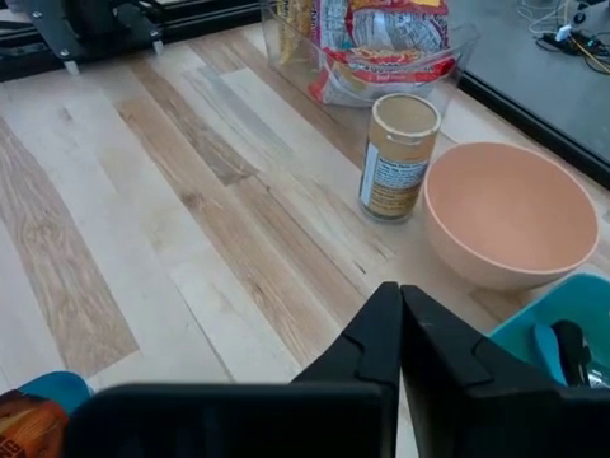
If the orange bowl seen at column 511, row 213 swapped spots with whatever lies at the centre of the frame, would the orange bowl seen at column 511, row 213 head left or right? left
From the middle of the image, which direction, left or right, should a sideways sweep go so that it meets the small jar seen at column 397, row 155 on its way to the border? right
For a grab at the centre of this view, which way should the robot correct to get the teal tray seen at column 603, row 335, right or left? right
